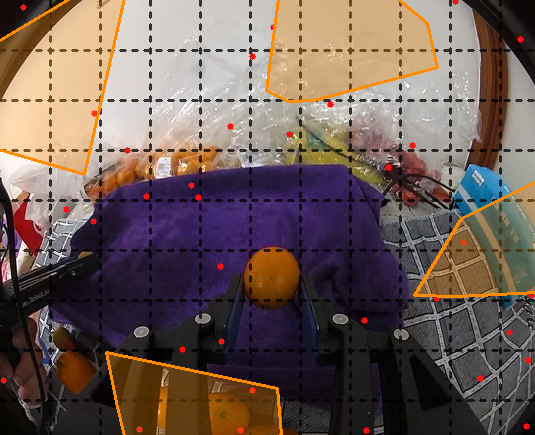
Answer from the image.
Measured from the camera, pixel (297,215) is 210 millimetres away.
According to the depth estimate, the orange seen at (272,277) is 105 millimetres from the camera.
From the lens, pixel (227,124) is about 278 millimetres away.
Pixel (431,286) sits 133 millimetres from the camera.
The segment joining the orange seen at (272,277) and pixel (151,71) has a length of 422 millimetres.
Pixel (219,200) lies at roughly 241 millimetres from the camera.
